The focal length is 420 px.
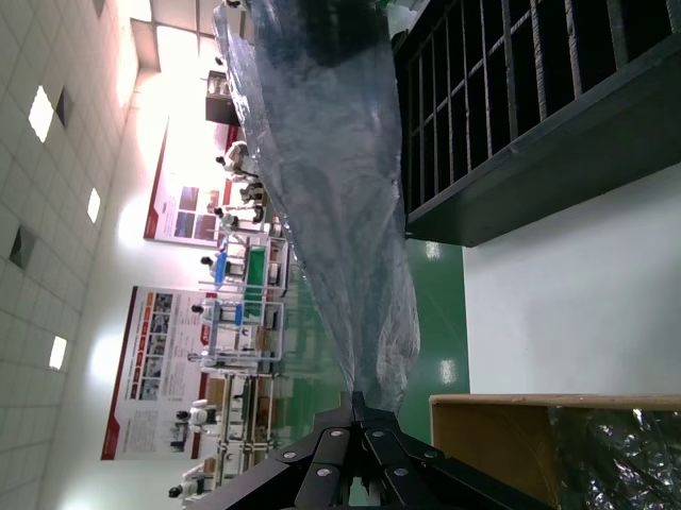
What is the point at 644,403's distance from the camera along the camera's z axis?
22.5cm

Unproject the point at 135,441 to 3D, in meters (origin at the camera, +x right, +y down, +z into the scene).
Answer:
(-2.850, 2.664, 5.837)

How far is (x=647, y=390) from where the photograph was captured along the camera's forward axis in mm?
370

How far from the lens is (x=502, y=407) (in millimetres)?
451

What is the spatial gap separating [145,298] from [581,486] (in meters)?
6.489

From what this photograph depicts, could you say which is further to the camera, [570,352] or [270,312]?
[270,312]

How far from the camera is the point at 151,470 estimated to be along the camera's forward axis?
5.813 metres

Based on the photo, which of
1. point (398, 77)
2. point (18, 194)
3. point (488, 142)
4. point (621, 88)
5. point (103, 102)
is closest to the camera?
point (621, 88)

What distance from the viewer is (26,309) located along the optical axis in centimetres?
481.2

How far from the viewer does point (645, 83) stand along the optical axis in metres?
0.270

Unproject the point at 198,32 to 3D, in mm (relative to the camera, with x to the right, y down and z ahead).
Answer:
(-2290, -3636, 6812)

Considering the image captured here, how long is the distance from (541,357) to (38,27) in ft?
19.325

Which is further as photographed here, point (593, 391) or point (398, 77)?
point (398, 77)

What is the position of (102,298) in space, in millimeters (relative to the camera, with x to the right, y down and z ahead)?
(-3448, 662, 6085)

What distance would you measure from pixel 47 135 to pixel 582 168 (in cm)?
590.6

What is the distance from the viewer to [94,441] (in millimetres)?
5767

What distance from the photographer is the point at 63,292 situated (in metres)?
5.601

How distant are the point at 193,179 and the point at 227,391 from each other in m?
3.283

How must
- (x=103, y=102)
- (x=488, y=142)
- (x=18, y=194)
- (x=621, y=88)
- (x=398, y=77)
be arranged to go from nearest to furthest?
1. (x=621, y=88)
2. (x=488, y=142)
3. (x=398, y=77)
4. (x=18, y=194)
5. (x=103, y=102)

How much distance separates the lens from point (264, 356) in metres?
5.854

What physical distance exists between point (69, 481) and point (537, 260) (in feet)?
23.488

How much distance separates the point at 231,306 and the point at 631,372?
5.848 metres

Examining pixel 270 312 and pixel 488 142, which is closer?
pixel 488 142
